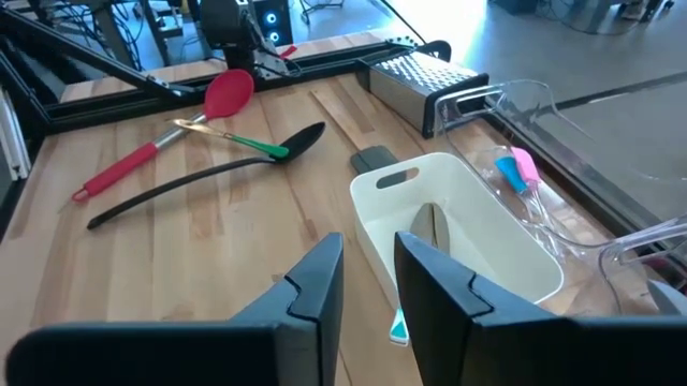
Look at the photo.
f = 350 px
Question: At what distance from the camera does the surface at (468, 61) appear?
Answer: 255.3 cm.

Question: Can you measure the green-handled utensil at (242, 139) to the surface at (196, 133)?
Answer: 10.0 cm.

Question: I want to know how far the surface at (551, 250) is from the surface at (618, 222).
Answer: 9.4 cm.

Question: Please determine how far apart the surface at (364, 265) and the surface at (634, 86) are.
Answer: 276.4 cm.

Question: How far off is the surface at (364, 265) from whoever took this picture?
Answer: 40.4 cm.

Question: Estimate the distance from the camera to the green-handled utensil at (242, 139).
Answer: 55.3 cm.

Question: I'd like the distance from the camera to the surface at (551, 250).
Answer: 40.7 cm.

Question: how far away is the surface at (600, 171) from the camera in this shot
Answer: 48.0 cm.

